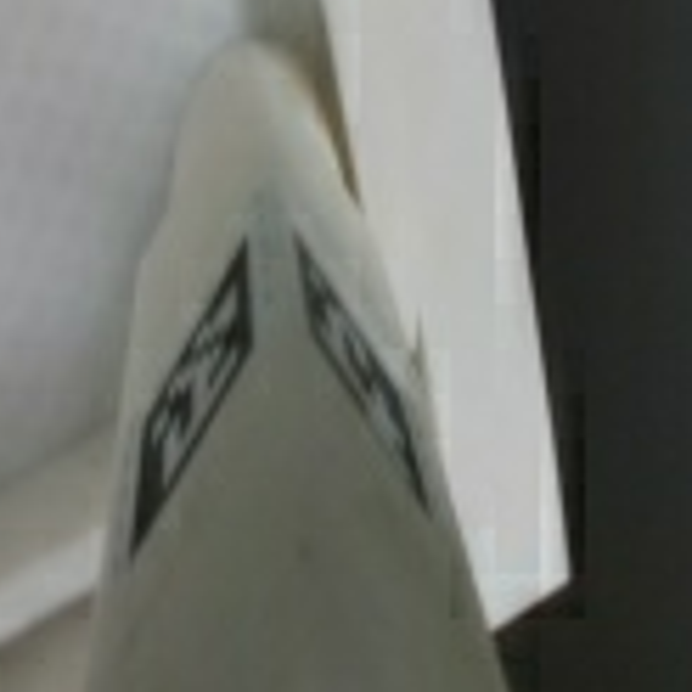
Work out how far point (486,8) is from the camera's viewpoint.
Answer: 0.16 m or so.
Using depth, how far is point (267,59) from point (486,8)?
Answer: roughly 0.04 m
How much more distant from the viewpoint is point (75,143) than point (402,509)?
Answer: Approximately 0.09 m.
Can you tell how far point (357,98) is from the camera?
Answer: I'd say 0.16 m.
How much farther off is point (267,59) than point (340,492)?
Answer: by 0.09 m
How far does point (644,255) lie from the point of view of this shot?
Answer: Maybe 0.20 m.
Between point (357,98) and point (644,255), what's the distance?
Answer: Just about 0.08 m.
